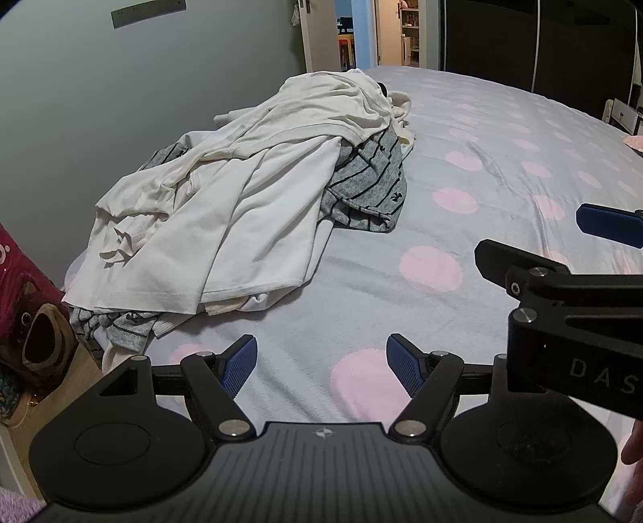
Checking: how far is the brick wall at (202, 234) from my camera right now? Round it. This photo doesn't show any brick wall.
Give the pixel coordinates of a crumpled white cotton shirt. (241, 225)
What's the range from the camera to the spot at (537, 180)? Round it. 44 cm.
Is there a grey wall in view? Yes.
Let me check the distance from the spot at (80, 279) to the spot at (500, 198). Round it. 72 cm.
